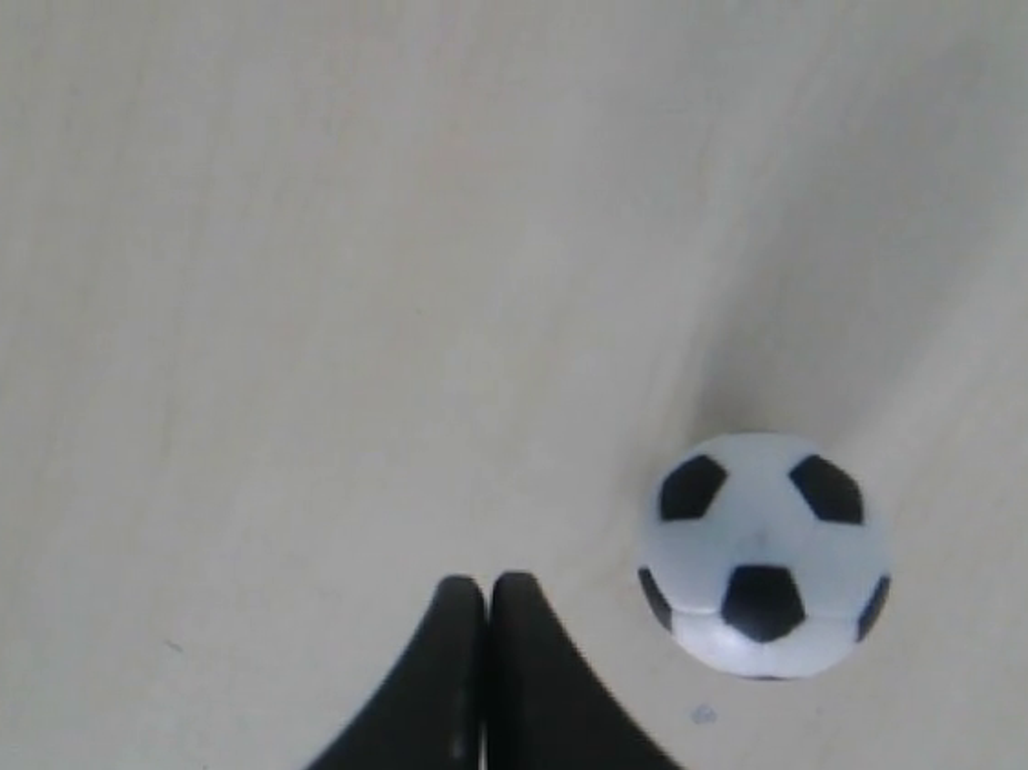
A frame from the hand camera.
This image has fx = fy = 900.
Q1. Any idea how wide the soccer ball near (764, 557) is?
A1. 3.2 centimeters

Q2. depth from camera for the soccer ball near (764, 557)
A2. 11.2 centimeters

